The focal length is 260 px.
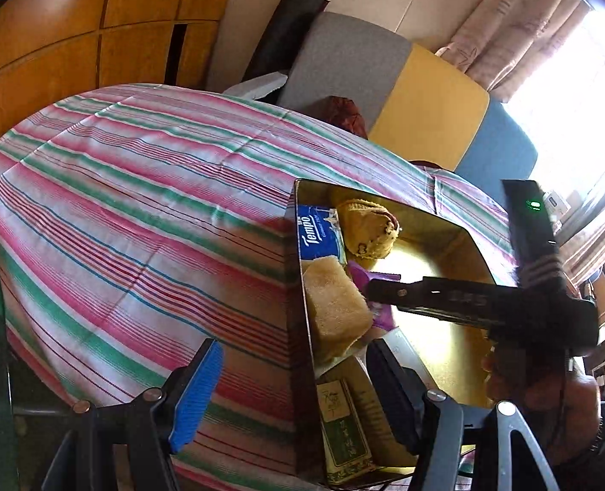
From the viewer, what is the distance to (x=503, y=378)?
0.118m

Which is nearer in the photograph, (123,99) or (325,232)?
(325,232)

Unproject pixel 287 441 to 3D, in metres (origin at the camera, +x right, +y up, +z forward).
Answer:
(-0.010, -0.140, 0.149)

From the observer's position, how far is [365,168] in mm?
456

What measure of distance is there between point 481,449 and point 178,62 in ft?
4.138

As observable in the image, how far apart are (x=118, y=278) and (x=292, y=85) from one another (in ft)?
3.198

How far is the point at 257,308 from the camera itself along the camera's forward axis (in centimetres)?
21.5

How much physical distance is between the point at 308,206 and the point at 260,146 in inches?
7.03

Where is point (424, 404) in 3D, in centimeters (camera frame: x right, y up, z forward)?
(4.2, -5.2, 6.9)

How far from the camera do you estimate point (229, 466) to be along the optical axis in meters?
0.126

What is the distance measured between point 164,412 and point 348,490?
11.0 centimetres

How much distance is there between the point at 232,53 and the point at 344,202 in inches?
50.01

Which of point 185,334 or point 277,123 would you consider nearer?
point 185,334

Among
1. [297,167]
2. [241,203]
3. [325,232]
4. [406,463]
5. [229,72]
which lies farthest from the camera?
[229,72]

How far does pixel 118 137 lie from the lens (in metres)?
0.316

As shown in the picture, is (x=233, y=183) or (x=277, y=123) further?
(x=277, y=123)

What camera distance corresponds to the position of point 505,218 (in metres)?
0.526

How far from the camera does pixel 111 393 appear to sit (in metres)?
0.125

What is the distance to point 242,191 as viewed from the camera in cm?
31.0

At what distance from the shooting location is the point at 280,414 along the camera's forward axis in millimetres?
162

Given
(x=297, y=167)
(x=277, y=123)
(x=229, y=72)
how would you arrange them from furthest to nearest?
(x=229, y=72) > (x=277, y=123) > (x=297, y=167)

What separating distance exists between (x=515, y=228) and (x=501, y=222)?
538 mm

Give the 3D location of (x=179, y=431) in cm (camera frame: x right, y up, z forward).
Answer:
(-3.8, -5.7, 5.9)
